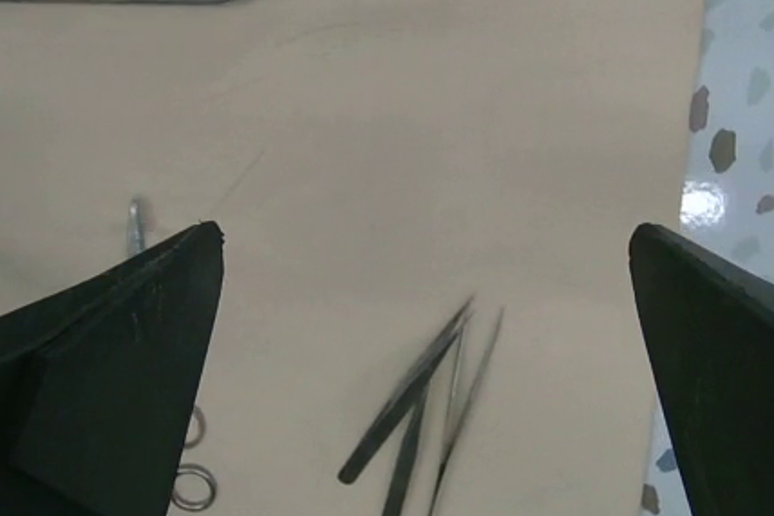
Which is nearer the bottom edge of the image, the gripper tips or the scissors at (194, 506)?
the scissors at (194, 506)

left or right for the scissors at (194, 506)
left

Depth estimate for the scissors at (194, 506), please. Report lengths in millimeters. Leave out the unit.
386

